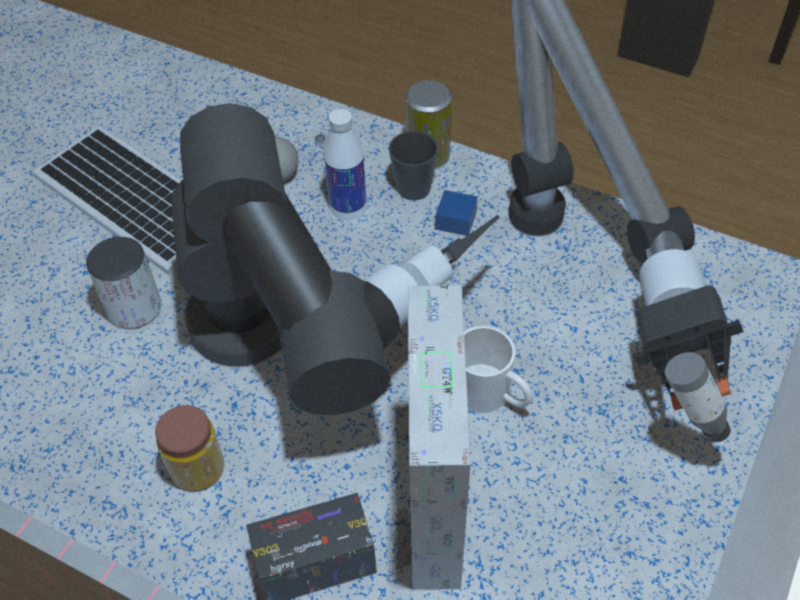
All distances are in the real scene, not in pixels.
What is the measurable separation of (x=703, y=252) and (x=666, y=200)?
0.978 m

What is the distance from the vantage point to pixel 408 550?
1.130 meters

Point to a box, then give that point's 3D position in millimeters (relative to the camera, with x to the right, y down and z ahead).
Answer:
(437, 436), at (33, 122, 884)

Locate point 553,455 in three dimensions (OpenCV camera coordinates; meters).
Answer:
(0.186, 0.188, 1.199)

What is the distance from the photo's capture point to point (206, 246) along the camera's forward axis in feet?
3.638

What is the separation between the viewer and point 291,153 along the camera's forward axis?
144.5 cm

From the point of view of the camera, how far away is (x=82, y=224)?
1.442 meters

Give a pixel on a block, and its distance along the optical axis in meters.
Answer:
(456,212), 1.397 meters

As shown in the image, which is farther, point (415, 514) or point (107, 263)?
point (107, 263)

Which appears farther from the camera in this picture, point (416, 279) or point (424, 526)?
point (416, 279)

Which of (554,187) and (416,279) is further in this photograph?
(554,187)

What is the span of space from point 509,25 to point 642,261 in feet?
5.234

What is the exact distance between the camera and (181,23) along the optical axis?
2.767 metres

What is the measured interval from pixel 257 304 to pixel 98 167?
41.5 cm

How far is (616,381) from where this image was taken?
1.261m

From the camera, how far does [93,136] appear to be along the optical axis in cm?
152.8

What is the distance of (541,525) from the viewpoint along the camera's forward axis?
114.5 cm

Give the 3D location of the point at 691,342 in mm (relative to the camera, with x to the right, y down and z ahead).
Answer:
(340, 49, 1155)

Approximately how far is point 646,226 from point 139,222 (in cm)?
70.5
